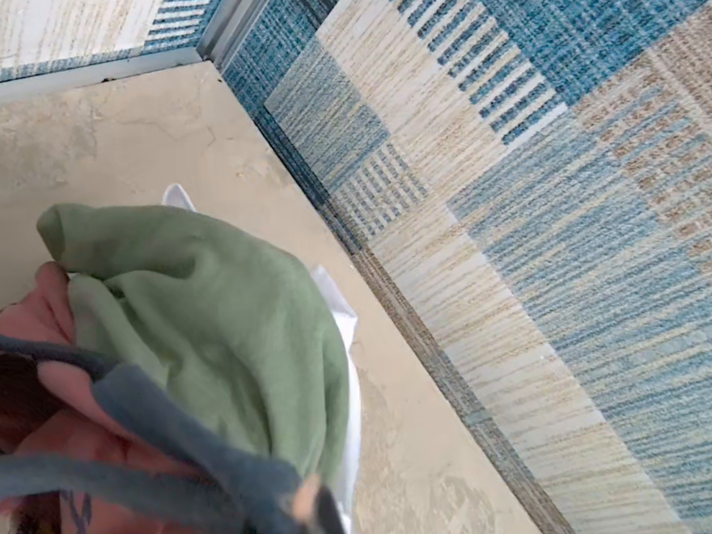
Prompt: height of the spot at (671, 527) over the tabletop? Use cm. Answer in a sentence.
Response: It's 8.2 cm up.

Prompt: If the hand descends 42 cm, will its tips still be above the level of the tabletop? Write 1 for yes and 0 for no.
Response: 0

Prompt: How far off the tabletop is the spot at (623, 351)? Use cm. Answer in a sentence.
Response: Its height is 15.0 cm.

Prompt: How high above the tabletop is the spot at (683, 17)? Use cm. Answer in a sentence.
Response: Its height is 33.6 cm.

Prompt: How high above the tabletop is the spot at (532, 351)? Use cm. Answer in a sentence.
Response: It's 7.5 cm up.

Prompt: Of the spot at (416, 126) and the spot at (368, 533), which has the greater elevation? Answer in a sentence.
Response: The spot at (416, 126) is higher.

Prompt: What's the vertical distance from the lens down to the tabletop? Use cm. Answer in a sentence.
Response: It's 37.9 cm up.

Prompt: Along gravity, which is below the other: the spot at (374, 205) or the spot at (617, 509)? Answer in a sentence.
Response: The spot at (374, 205) is lower.

